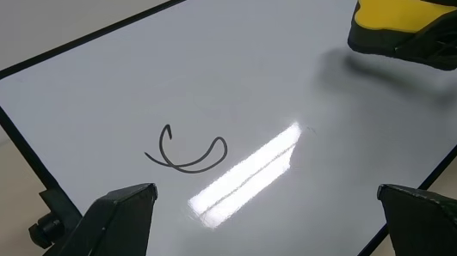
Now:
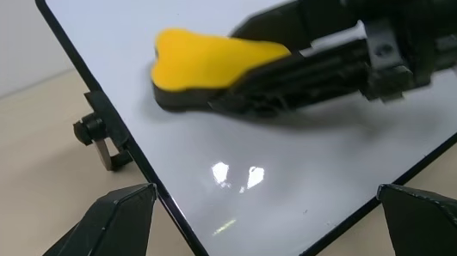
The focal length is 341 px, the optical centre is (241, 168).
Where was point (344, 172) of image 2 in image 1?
[317, 242]
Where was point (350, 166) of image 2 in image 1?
[322, 235]
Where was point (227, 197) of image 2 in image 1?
out of view
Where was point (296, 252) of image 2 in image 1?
out of view
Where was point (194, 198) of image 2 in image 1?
out of view
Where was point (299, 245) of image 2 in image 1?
out of view
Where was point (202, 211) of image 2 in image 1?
out of view
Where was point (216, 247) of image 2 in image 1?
out of view
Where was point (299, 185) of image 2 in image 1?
out of view
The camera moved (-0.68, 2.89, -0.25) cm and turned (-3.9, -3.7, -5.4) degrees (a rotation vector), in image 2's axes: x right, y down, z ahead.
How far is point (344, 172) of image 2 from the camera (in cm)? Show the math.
Same point in image 1: (317, 242)
Lens distortion: small
Without the rotation = (317, 242) rotated by (3.9, 3.7, 5.4) degrees = (333, 227)
Shift in y = 227 − 172 = 55 px
Pixels from centre = 227 − 168 = 59 px
Depth = (focal length × move down − pixels from centre × move ahead) ÷ shift = (341 × 2.89 − 59 × (-0.25)) ÷ 55 = (985.49 − (-14.75)) ÷ 55 = 1000.24 ÷ 55 = 18.2 cm
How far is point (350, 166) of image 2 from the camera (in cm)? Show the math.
Same point in image 1: (322, 235)
Lens distortion: small
Without the rotation = (322, 235) rotated by (3.9, 3.7, 5.4) degrees = (339, 220)
Shift in y = 220 − 166 = 54 px
Pixels from centre = 220 − 168 = 52 px
Depth = (focal length × move down − pixels from centre × move ahead) ÷ shift = (341 × 2.89 − 52 × (-0.25)) ÷ 54 = (985.49 − (-13)) ÷ 54 = 998.49 ÷ 54 = 18.5 cm
